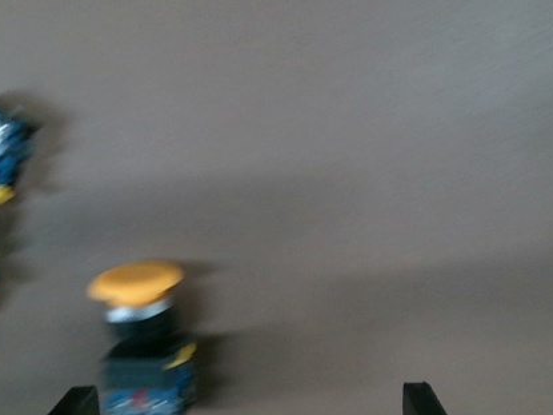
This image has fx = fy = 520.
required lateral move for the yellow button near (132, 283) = left
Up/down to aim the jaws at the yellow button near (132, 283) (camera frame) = up
